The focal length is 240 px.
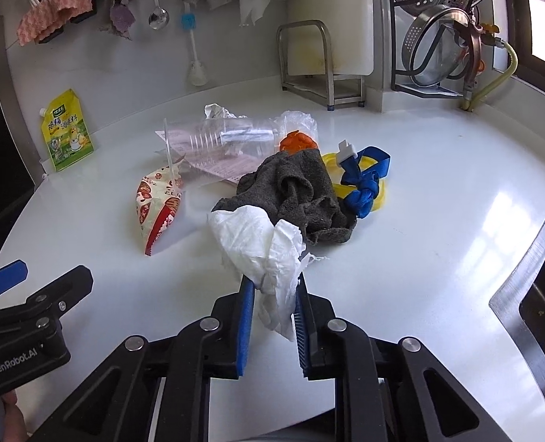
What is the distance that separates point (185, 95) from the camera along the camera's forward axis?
0.484 meters

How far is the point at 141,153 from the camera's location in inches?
13.93

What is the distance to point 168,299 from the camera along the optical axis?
15.2cm

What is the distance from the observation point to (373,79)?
0.362m

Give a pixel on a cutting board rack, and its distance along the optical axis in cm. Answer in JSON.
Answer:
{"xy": [322, 60], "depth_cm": 35.2}

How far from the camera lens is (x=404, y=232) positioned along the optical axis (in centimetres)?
17.2

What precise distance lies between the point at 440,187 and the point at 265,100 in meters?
0.397

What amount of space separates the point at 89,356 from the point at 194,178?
199mm

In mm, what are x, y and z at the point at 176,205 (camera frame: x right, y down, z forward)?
(-89, -14, 214)

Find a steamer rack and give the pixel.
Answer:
[444,33]

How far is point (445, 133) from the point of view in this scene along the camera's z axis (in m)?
0.307

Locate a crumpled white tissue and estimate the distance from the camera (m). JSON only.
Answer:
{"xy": [259, 246], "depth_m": 0.110}

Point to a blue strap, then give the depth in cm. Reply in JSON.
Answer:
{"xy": [365, 181], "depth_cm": 17.2}

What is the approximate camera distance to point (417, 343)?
0.064 meters

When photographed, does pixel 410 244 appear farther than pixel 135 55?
No

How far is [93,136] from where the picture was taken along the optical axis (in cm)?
43.8

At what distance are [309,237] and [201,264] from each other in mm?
82

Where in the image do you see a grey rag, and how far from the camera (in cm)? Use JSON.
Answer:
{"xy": [294, 191], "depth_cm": 16.1}

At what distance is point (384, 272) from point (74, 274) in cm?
19.7

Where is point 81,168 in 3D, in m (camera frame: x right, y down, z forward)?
(-0.394, -0.110, 0.379)

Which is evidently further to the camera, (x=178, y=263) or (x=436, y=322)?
(x=178, y=263)

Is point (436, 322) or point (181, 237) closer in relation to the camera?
point (436, 322)

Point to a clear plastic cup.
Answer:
(223,137)
